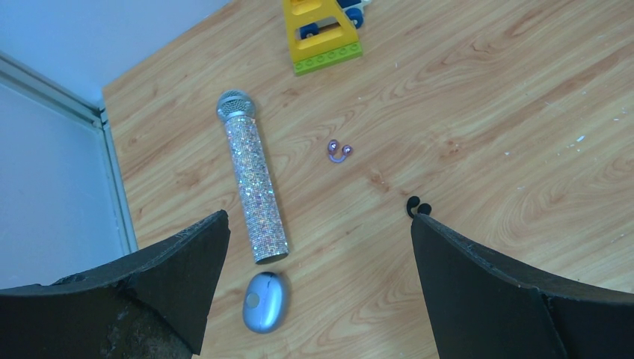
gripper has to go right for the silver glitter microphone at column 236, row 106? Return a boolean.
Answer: false
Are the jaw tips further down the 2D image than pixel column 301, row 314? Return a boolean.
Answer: false
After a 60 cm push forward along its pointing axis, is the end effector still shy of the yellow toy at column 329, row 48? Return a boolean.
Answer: false
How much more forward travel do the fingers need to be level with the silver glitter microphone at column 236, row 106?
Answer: 0.25 m
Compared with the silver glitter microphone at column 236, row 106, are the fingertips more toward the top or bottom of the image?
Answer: bottom
